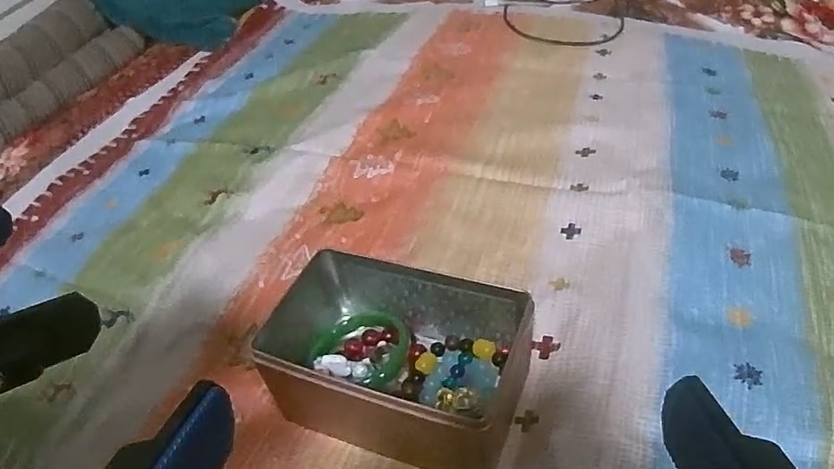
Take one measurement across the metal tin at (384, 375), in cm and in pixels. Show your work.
Real size ≈ 11.1 cm
Endpoints: (362, 447), (417, 269)
Size in pixels = √((417 - 362)² + (447 - 269)²) = 186 px
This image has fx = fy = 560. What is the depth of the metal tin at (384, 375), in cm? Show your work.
Depth = focal length × real size / size in pixels = 560 × 11.1 / 186 = 33.4 cm
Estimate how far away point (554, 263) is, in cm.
41.5
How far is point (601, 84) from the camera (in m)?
0.617
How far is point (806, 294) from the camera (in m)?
0.370
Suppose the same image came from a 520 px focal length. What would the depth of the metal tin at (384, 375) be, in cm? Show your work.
Depth = focal length × real size / size in pixels = 520 × 11.1 / 186 = 31.0 cm
